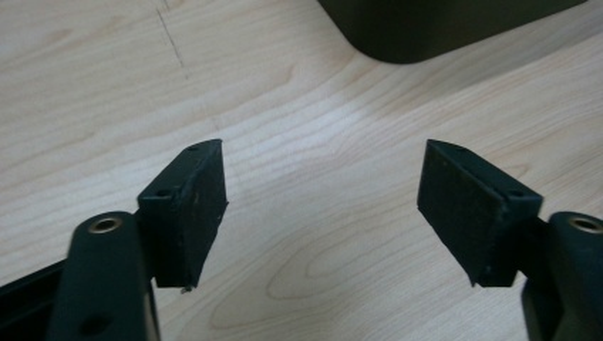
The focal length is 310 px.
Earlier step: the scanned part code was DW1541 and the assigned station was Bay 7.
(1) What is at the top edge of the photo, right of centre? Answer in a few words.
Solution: A dark container-like object with a rounded corner
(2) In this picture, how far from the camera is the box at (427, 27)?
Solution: 7.6 inches
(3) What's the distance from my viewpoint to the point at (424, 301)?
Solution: 6.1 inches
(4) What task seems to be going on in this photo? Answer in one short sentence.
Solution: A gripper is hovering over a wood-grain surface near a dark object, with nothing in its grasp.
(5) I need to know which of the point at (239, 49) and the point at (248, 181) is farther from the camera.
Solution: the point at (239, 49)
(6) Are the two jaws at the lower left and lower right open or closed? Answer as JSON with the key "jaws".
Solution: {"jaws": "open"}
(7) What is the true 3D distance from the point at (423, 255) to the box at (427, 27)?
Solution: 5.4 inches
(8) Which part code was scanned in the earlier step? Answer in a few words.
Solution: DW1541
